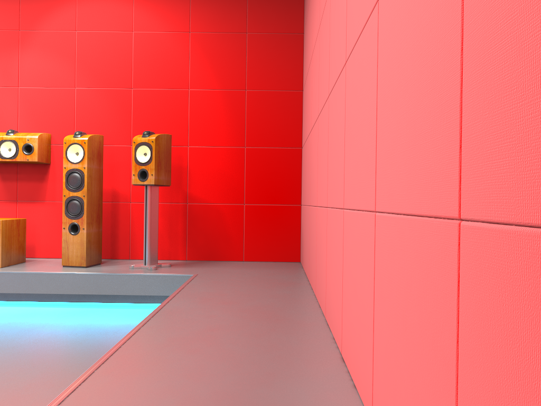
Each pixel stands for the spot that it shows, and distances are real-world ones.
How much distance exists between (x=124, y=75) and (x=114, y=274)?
181cm

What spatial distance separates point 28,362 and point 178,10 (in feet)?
10.2

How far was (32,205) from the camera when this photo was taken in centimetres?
412

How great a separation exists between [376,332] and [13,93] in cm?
414

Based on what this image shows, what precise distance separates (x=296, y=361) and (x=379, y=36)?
1.02 meters

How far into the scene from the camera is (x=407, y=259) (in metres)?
0.83

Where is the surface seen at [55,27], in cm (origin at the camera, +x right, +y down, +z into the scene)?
(-189, -154, 411)

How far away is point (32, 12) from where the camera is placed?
4.12 m

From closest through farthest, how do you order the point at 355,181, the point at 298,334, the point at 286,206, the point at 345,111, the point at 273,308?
the point at 355,181 < the point at 345,111 < the point at 298,334 < the point at 273,308 < the point at 286,206

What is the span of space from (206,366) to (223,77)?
3.08 meters

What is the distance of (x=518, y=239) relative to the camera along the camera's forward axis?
46 centimetres

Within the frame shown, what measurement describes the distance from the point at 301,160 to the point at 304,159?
1.12 ft

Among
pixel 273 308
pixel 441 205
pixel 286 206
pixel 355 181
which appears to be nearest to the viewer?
pixel 441 205

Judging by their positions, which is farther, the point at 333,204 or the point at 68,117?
the point at 68,117

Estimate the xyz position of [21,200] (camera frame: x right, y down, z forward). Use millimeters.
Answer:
(-2189, -26, 4118)

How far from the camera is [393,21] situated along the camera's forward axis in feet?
3.12

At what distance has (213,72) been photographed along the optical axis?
4104 mm

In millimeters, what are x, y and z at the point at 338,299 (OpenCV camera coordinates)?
(246, 346, 1683)

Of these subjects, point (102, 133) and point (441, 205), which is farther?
point (102, 133)

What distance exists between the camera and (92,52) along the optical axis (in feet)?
13.5

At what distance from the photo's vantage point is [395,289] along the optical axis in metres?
0.90

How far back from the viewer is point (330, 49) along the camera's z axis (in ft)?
6.70
